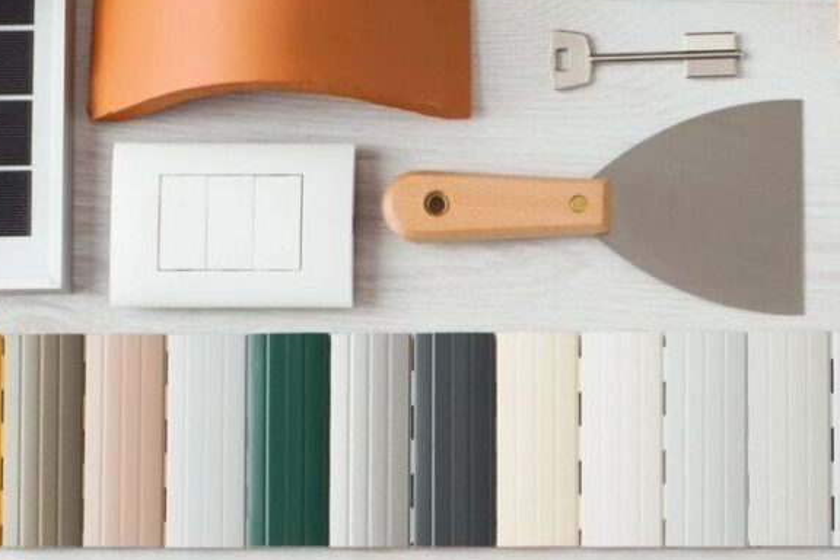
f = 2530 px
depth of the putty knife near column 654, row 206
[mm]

1208 millimeters.

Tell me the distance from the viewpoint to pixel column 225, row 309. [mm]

1210 millimeters.

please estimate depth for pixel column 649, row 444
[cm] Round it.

120 centimeters.

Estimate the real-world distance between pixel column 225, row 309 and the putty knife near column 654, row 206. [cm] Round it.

21 centimeters.

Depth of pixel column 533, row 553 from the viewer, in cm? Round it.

121 centimeters.

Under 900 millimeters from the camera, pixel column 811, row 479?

No.

